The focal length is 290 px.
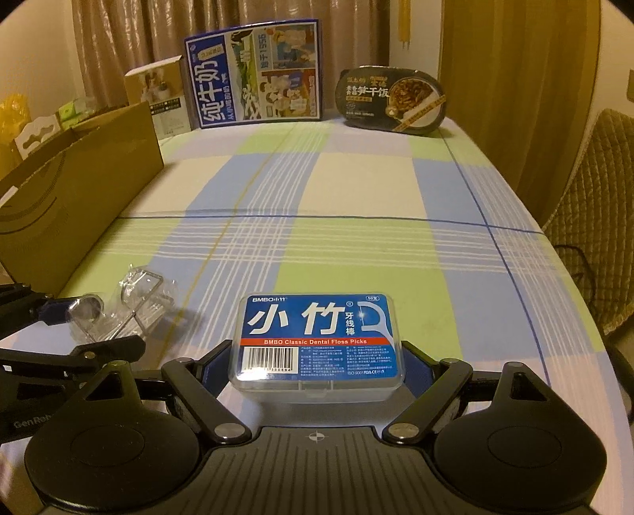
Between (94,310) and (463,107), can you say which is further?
(463,107)

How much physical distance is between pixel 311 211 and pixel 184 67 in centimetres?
49.5

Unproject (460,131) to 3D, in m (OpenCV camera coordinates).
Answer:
(0.311, -0.305, 0.531)

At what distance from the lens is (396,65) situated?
95.5cm

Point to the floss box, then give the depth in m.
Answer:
[317, 341], 0.120 m

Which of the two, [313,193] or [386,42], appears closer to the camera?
[313,193]

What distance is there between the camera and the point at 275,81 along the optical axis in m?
0.497

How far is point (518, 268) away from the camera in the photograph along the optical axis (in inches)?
9.93

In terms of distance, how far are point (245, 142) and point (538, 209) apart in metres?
0.888

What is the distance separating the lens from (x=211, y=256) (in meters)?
0.280

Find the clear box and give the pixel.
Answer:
[139,305]

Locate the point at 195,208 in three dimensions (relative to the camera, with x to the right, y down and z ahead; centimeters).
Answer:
(-15.2, -8.1, 34.3)

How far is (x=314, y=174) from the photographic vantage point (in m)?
0.387

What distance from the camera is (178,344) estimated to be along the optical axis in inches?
8.14

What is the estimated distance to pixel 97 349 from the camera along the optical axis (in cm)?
12.8

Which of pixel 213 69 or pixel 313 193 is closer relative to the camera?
pixel 313 193

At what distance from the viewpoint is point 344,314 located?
0.128 metres

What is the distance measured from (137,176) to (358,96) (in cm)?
41.3

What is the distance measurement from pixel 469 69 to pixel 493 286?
0.593 m
